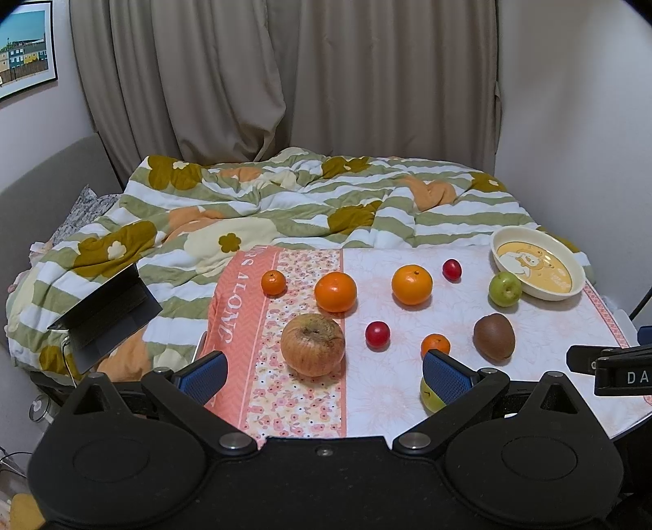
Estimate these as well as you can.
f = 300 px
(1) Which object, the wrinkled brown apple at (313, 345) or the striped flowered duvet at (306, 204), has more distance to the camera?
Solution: My answer is the striped flowered duvet.
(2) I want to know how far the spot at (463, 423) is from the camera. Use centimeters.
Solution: Looks like 6.6 centimeters.
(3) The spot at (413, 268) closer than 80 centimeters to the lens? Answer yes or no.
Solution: Yes
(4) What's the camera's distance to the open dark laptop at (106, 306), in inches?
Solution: It's 27.5 inches away.
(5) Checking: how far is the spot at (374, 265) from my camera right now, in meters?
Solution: That's 0.495 meters.
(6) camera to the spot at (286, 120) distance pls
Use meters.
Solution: Depth: 1.353 meters.
